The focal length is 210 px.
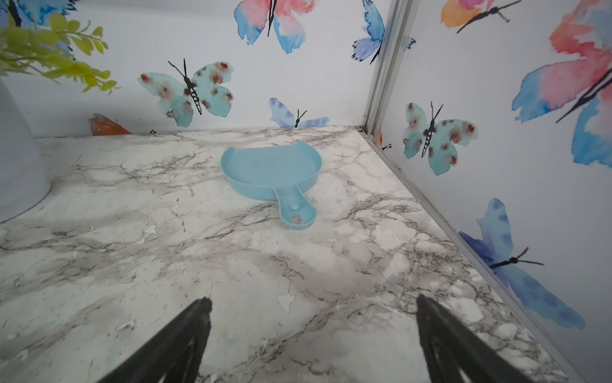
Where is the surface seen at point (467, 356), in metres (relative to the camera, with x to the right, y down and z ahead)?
(0.051, 0.050, 0.068)

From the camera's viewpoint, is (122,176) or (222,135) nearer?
(122,176)

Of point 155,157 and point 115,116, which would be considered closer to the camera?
point 155,157

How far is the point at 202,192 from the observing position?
27.9cm

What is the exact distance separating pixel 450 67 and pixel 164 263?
44.8 centimetres

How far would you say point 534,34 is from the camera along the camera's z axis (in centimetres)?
23.8

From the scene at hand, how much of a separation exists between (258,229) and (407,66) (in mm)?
386

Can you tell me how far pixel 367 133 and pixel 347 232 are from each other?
310mm

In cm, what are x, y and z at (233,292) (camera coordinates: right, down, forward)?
(-6.7, 8.6, 19.3)

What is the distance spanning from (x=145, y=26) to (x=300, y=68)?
24.6 cm

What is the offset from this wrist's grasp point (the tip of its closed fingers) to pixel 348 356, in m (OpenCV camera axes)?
(0.031, 0.071, 0.073)

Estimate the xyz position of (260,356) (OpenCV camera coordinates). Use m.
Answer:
(-0.036, 0.117, 0.162)

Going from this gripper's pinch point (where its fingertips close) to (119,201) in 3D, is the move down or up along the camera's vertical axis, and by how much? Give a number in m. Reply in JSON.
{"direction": "up", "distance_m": 0.038}

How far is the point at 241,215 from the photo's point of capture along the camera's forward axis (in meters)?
0.258

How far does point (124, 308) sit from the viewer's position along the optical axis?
17.5 cm

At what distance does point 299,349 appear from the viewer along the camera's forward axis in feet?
0.551

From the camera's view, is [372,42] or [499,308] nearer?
[499,308]

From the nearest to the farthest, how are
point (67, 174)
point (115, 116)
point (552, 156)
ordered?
point (552, 156) → point (67, 174) → point (115, 116)

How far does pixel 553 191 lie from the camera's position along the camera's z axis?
0.244 m

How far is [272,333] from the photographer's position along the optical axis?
0.173m

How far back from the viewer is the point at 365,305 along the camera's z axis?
198 mm

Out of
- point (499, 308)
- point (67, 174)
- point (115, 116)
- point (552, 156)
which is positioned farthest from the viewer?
point (115, 116)

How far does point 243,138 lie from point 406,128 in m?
0.313

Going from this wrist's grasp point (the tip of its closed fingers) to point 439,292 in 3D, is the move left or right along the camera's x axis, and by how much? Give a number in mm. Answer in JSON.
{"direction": "right", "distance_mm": 131}

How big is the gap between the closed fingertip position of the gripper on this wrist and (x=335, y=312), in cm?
11.0

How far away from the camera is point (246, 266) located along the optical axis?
0.212m

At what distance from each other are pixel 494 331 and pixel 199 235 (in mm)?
298
